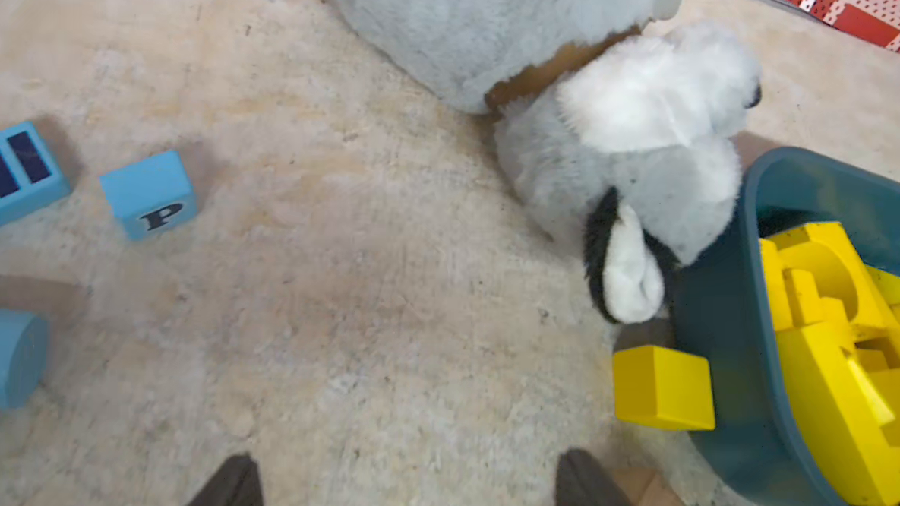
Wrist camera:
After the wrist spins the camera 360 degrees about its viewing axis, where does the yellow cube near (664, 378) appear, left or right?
right
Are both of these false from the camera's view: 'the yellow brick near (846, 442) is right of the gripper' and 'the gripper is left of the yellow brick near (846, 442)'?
no
